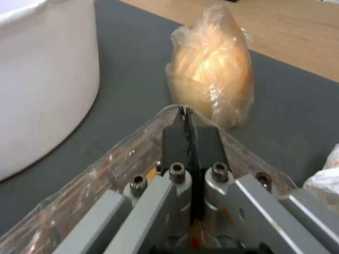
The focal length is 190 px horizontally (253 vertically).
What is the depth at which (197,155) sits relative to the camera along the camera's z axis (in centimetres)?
10.6

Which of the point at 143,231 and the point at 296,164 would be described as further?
the point at 296,164

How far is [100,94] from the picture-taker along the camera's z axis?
0.229 m

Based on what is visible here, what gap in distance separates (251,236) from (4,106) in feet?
0.512

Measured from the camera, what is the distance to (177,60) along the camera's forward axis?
0.186m

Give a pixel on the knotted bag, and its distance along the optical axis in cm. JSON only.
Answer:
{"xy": [210, 77], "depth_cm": 16.8}

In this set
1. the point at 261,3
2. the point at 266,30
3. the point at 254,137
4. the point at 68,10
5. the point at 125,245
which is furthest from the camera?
the point at 261,3

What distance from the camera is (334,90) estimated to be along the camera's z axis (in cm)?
21.5

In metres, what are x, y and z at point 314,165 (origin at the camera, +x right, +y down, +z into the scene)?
(0.120, 0.024, 0.158)

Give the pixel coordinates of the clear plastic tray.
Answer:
[97, 185]

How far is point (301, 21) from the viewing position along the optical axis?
33.8cm

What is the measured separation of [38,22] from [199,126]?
0.114 metres

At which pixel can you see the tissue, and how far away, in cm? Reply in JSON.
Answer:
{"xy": [336, 177], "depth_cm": 11.4}

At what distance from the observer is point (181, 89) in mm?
180

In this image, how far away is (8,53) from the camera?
11.3 cm

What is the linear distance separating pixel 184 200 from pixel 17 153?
13.9 centimetres

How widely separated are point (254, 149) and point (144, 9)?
0.342m

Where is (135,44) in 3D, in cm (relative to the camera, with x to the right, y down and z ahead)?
(-5.5, -9.9, 30.4)

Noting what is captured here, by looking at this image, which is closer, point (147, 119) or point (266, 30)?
point (147, 119)

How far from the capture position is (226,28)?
178 millimetres
